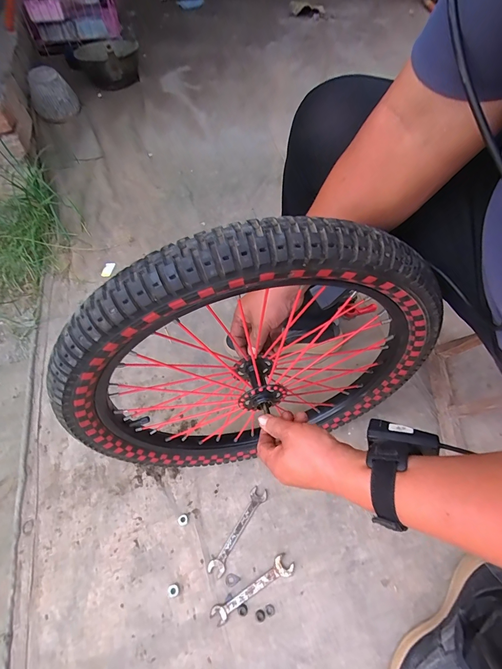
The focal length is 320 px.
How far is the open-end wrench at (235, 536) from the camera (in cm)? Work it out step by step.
Edges: (260, 489), (211, 574)
Actual size parallel to the image plane ≈ 17.7 cm
Size in the image = √((260 - 211)² + (574 - 489)²) = 98 px
Distance from the camera = focal length · actual size / size in the image = 320 · 17.7 / 98 = 57.8 cm
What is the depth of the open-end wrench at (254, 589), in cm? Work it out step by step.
Edges: (217, 622), (293, 562)
Actual size parallel to the image plane ≈ 16.1 cm
Size in the image = √((293 - 217)² + (622 - 562)²) = 97 px
Distance from the camera = focal length · actual size / size in the image = 320 · 16.1 / 97 = 53.1 cm
